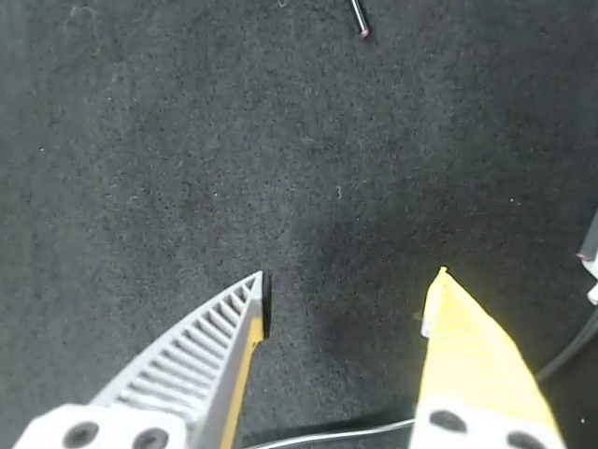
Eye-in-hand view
### Distance of the point at (489, 198) from camera < 9cm?
a. No b. Yes
a

### Distance of the point at (40, 147) from camera < 30cm?
a. No b. Yes
b

### Distance of the point at (385, 224) from camera < 6cm?
a. Yes b. No
b

### Distance of the point at (198, 81) from camera < 9.7cm?
a. Yes b. No
b

### Distance of the point at (175, 210) from camera < 22cm?
a. No b. Yes
b

### Distance of the point at (229, 116) from camera < 40cm?
a. Yes b. No
a

### Quick one: depth of the point at (315, 123)?
a. 7.6cm b. 33.0cm c. 3.6cm d. 15.8cm
d

### What's the spatial distance between the point at (198, 81) and the point at (385, 224)?
a. 9.0cm b. 5.6cm c. 3.5cm
a

